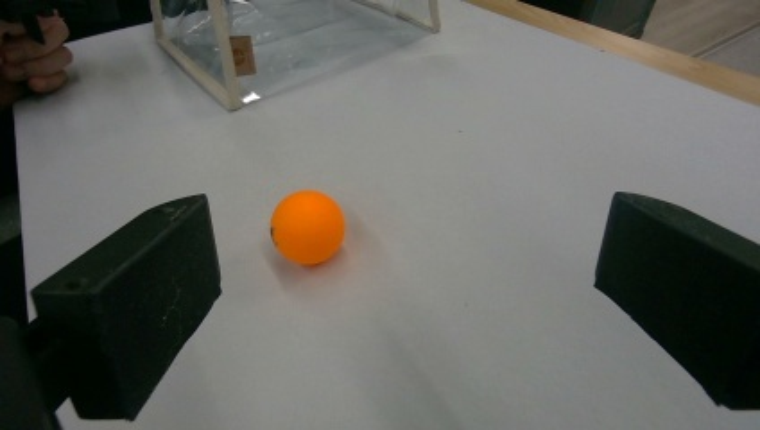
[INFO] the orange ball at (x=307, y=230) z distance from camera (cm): 19.8
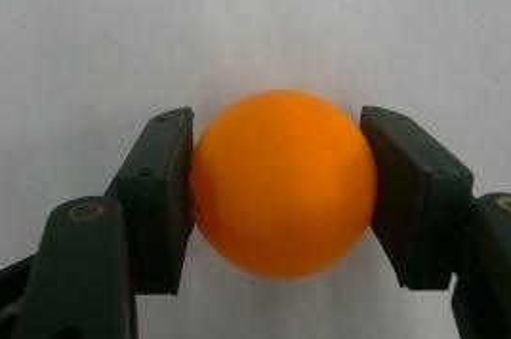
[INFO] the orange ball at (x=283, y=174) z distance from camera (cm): 8.5
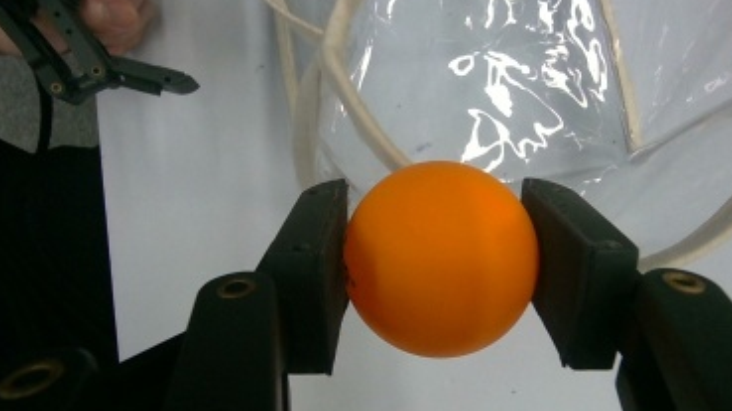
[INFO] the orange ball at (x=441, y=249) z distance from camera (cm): 8.6
